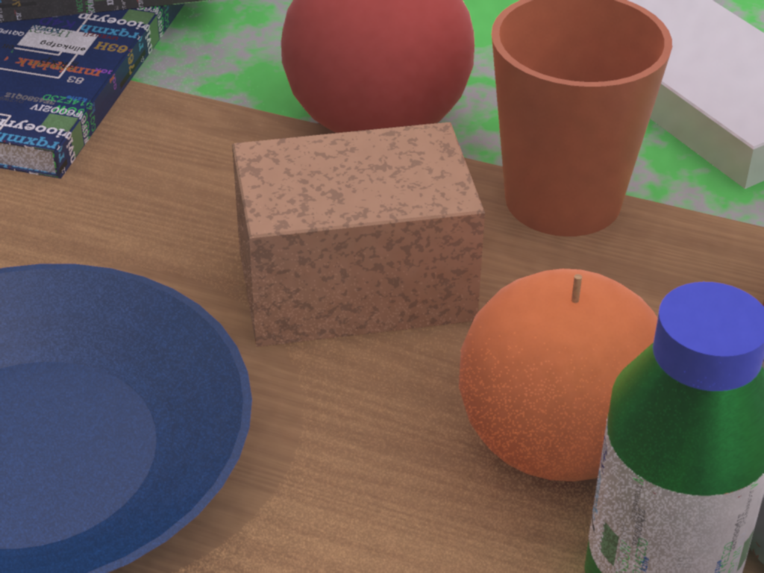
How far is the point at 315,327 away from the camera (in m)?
0.553

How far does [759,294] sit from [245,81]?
258 millimetres

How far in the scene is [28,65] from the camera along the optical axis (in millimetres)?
671

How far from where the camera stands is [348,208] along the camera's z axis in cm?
53.2

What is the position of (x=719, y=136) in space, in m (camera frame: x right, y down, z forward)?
(0.144, -0.064, 0.634)

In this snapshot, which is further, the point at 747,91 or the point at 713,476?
the point at 747,91

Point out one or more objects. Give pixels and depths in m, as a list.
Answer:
- cup (571,122): 0.560 m

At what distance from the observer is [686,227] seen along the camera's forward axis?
0.611 meters

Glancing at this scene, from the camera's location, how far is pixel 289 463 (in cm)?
51.1

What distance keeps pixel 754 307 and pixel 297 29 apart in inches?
10.81

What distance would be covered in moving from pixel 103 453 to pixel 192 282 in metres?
0.096

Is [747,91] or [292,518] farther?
[747,91]

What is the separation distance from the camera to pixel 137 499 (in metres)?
0.491

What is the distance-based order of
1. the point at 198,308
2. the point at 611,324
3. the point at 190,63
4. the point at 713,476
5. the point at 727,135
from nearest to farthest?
1. the point at 713,476
2. the point at 611,324
3. the point at 198,308
4. the point at 727,135
5. the point at 190,63

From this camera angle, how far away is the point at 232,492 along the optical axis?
19.74 inches

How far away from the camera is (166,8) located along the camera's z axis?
2.355 feet

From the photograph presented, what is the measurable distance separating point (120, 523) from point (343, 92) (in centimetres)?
21.4

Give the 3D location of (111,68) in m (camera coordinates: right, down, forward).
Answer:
(-0.122, -0.098, 0.670)
